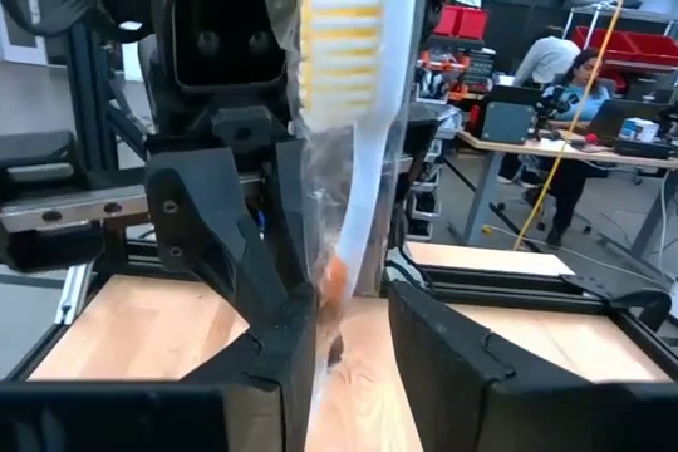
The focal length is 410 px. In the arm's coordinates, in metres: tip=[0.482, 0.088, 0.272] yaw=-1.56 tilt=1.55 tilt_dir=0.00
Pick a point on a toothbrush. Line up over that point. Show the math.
Toothbrush: at (355, 32)
Going straight down, the gripper lands at: (351, 296)
Offset right in the picture: about -0.007 m
Offset up in the picture: about 0.002 m
Picture right, in the arm's axes = (cos(yaw), sin(yaw)) = (cos(-1.56), sin(-1.56)) = (0.011, -1.000)
Picture up, in the arm's axes = (-sin(yaw), cos(yaw)) = (1.000, 0.011)
Move = offset right * picture right + offset up * picture up = -0.007 * (0.011, -1.000) + 0.002 * (1.000, 0.011) = (0.002, 0.007) m
New position = tip + move = (0.482, 0.088) + (0.002, 0.007) = (0.484, 0.095) m
Length of the move = sqrt(0.002^2 + 0.007^2) = 0.007 m
Lined up before moving (within 0.02 m)? 0.007 < 0.02, so yes
